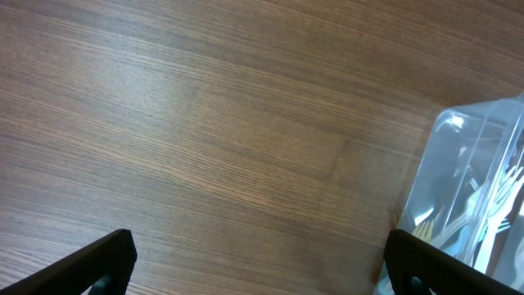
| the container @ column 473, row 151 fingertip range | 31.4cm. |
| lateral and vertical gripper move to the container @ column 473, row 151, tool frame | Right by 23.9cm / down by 6.1cm. |
